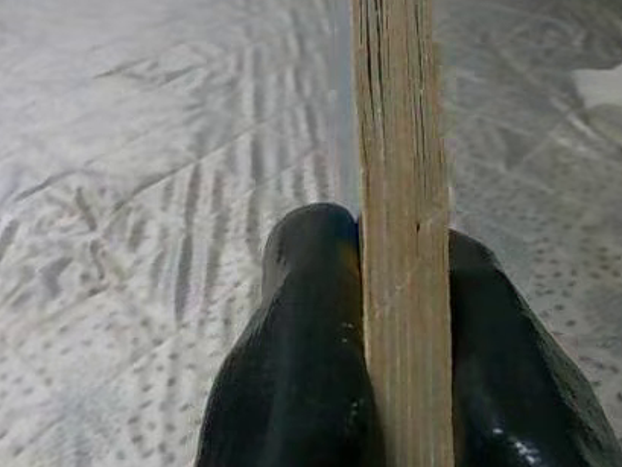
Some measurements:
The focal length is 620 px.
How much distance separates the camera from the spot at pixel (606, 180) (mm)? 679 mm
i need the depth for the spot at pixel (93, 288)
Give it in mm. 580 mm
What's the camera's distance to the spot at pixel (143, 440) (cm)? 45.7 cm
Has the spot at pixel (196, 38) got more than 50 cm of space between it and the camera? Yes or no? Yes
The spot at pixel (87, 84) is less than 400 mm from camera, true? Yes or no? No
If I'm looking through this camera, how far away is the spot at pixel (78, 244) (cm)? 62.9 cm
